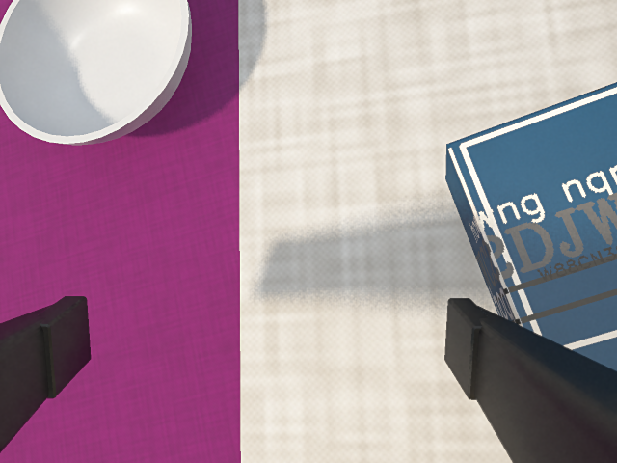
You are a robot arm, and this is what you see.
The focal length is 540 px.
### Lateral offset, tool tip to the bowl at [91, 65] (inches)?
3.4 in left.

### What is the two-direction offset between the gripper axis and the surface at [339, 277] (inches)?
0.9 in right, 0.2 in up.

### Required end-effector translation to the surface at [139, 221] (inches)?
2.3 in left, 0.8 in up, 2.8 in forward.

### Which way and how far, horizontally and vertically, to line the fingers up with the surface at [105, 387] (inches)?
2.7 in left, 1.6 in down.

